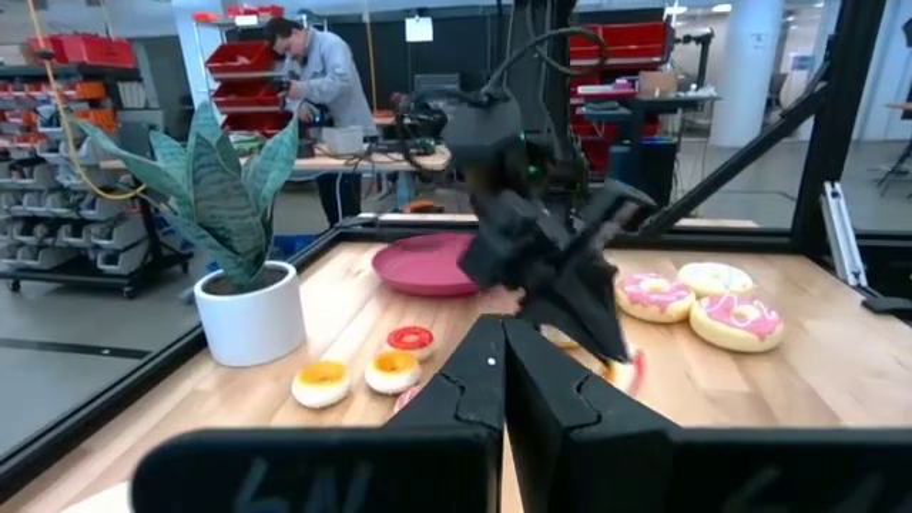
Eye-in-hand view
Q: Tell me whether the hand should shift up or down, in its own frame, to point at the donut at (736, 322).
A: You'd move down.
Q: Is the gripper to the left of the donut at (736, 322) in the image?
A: yes
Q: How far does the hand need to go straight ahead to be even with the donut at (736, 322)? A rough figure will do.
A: 30 cm or so.
